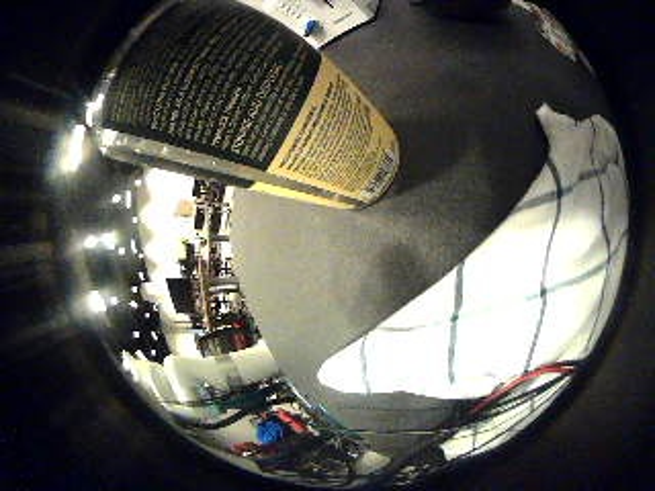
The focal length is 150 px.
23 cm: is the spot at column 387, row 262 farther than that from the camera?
nope
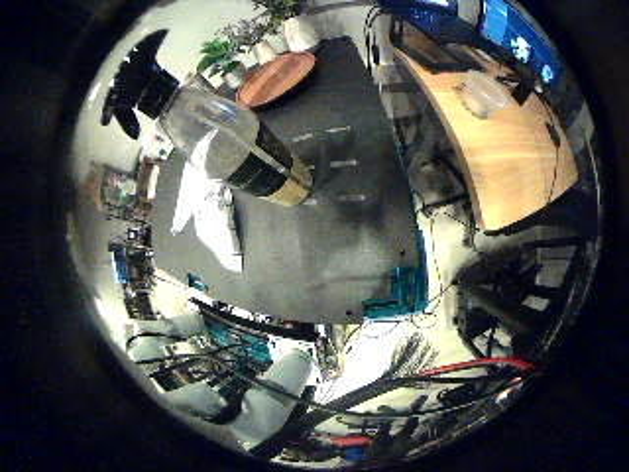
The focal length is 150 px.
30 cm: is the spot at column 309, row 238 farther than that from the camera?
nope
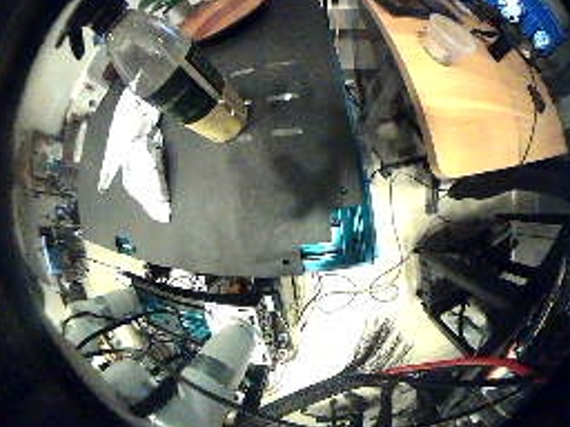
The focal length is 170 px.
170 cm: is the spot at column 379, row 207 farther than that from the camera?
nope
